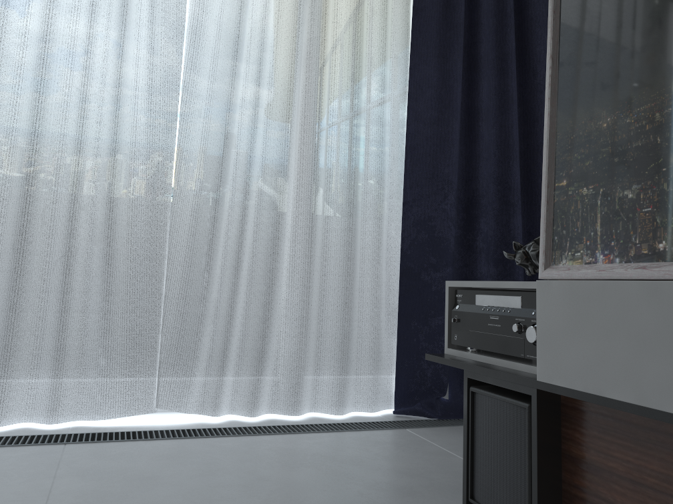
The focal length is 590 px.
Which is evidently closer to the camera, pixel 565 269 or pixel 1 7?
pixel 565 269

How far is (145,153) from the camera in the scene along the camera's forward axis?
2043 mm

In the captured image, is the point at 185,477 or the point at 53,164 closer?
the point at 185,477

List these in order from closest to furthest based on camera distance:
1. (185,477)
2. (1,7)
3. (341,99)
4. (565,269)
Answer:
1. (565,269)
2. (185,477)
3. (1,7)
4. (341,99)

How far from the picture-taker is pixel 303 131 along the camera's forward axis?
7.44 feet

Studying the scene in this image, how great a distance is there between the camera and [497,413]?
1246mm

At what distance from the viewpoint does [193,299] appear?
208cm

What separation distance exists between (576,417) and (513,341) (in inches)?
8.8

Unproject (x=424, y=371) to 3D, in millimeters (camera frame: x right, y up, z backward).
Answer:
(345, -468, -2368)

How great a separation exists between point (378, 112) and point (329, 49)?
0.32 meters

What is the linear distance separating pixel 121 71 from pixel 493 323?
147 centimetres

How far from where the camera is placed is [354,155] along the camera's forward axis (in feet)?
7.44

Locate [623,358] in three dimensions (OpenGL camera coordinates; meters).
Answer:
(0.45, -0.17, -0.94)

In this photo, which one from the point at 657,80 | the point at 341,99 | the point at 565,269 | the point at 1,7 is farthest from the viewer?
the point at 341,99

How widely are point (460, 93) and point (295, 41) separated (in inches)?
28.9

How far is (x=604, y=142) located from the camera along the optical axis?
1023 mm

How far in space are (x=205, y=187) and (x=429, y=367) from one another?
3.65ft

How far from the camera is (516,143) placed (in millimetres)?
2508

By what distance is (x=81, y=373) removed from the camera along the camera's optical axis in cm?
197

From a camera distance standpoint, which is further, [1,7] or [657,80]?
[1,7]

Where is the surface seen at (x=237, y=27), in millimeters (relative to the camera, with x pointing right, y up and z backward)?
(-366, 829, -2111)

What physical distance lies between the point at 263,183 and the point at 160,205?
0.39 m

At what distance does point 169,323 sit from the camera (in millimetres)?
2056
